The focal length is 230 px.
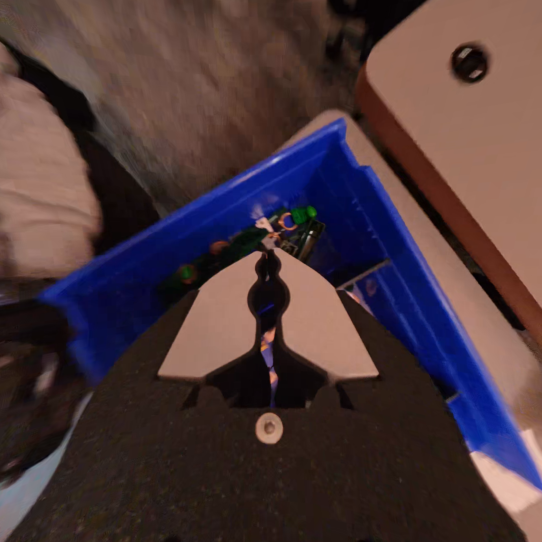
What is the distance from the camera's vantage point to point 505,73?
196 millimetres

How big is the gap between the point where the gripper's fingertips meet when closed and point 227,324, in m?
0.072

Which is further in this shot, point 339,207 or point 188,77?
point 188,77

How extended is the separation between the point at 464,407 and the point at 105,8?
1.536 m

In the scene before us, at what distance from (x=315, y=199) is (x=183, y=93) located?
98.6 centimetres

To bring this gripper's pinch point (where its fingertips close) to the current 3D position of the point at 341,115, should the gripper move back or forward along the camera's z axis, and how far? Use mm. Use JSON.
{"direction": "forward", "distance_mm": 92}

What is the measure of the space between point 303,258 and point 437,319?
121 mm

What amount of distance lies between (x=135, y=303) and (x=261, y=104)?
3.180 feet

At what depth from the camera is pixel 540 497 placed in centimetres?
25.4

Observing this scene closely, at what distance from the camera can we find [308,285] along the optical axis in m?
0.097

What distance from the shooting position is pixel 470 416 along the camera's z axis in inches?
7.14

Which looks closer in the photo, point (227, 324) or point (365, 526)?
point (365, 526)

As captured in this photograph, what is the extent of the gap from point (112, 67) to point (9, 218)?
1.082m

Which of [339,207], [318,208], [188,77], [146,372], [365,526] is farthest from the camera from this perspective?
[188,77]

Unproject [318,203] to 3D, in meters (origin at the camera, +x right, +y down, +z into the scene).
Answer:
(0.046, -0.065, 0.222)

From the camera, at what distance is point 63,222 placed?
0.217m

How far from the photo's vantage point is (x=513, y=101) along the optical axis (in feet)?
0.646

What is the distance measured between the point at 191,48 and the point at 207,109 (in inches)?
9.38

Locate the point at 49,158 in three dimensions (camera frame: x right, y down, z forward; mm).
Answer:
(-219, -111, 225)

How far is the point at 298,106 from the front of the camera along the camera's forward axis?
88.6 centimetres

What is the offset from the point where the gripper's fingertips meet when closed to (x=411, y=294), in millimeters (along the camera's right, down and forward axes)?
(105, 27, 23)

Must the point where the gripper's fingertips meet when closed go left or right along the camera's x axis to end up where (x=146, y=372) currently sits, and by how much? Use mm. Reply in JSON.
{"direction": "left", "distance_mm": 34}

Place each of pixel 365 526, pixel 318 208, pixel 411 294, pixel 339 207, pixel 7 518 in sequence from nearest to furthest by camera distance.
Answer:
1. pixel 365 526
2. pixel 411 294
3. pixel 339 207
4. pixel 318 208
5. pixel 7 518

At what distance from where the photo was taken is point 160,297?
0.763 ft

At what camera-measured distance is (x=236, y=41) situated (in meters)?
0.875

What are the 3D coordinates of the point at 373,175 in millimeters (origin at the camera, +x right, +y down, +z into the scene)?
(64, -60, 142)
